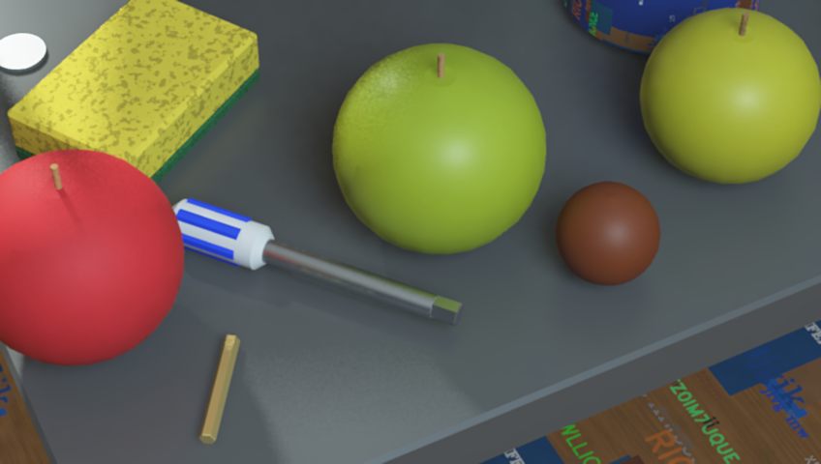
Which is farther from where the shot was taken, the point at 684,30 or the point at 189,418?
the point at 684,30

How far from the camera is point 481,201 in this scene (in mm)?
625

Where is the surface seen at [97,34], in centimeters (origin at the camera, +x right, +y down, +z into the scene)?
(-13.1, -8.3, 71.8)

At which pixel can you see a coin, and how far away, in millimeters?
[21, 52], 746 millimeters

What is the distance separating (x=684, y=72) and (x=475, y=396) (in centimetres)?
15.1

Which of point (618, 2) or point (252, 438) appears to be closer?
point (252, 438)

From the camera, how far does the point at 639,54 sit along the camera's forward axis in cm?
75.0

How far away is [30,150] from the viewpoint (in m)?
0.696

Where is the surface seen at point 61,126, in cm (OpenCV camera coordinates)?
(-13.9, -4.2, 68.1)

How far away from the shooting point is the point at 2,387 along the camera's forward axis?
1497mm

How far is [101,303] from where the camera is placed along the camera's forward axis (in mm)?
587

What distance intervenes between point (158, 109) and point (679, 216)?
0.213 meters

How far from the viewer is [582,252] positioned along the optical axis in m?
0.637

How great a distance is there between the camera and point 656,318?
649 millimetres

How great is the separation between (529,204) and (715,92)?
0.083 metres

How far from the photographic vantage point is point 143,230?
1.955ft

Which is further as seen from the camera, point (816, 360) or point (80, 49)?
point (816, 360)

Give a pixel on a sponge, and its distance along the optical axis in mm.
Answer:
(140, 87), 696 mm

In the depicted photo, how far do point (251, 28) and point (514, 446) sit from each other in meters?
0.235
